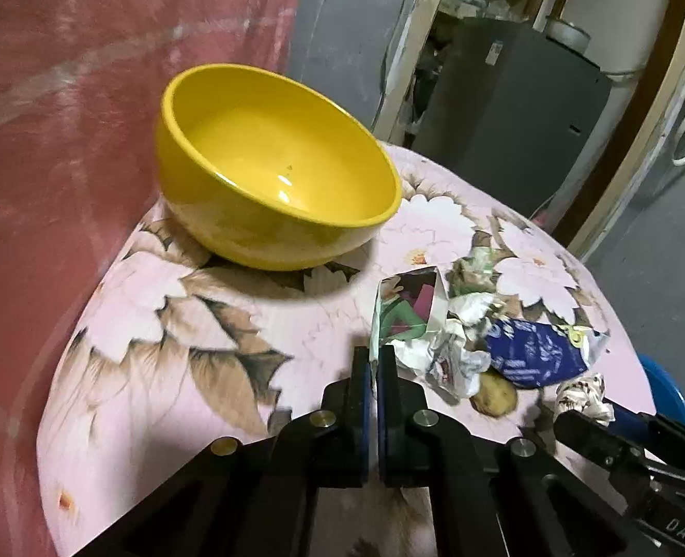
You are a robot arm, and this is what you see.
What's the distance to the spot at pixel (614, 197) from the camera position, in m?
0.648 metres
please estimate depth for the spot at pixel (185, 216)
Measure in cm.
12.4 centimetres
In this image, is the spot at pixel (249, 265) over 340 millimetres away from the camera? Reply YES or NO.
NO
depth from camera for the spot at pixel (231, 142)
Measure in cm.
19.0 centimetres
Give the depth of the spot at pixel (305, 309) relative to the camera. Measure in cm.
16.1 centimetres
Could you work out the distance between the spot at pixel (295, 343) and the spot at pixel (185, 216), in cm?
7.6 centimetres
